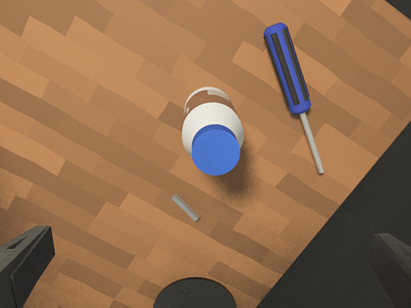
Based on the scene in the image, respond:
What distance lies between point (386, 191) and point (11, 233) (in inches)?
52.85

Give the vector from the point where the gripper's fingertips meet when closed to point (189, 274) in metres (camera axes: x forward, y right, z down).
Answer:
(0.283, -0.018, 0.100)

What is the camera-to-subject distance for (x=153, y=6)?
30.9 centimetres

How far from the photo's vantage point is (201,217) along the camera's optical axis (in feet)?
1.233

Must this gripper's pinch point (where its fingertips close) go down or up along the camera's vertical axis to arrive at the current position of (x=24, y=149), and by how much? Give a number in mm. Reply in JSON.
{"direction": "up", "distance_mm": 32}

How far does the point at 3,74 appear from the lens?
12.73 inches

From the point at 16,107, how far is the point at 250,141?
213mm

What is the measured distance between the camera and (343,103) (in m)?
0.341

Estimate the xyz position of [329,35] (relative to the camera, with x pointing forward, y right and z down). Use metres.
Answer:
(0.321, 0.106, -0.102)

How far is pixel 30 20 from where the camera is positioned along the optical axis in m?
0.310

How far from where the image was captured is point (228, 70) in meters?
0.328

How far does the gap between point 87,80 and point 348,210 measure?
1295 millimetres

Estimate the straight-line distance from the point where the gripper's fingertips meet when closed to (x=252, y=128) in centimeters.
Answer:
24.0

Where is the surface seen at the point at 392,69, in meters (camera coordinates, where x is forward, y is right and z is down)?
(0.332, 0.166, -0.076)

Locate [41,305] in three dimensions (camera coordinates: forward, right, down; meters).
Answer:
(0.405, -0.178, 0.164)

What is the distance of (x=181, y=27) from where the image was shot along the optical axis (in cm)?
31.5

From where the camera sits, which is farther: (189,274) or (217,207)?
(189,274)

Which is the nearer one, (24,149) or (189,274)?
(24,149)

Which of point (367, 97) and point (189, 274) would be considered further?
point (189, 274)

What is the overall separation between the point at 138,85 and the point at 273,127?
128 millimetres

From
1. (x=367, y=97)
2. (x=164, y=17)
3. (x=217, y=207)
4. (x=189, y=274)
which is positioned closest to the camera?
(x=164, y=17)

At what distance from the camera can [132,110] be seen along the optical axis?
33.7cm

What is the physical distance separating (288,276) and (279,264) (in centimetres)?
120.0

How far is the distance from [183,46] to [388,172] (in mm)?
1267

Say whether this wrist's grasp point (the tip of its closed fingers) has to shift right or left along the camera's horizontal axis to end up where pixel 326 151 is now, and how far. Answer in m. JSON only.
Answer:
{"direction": "right", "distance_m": 0.113}

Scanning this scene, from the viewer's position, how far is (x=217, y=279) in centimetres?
40.2

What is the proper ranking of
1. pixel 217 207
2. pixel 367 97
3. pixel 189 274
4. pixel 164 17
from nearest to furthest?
pixel 164 17, pixel 367 97, pixel 217 207, pixel 189 274
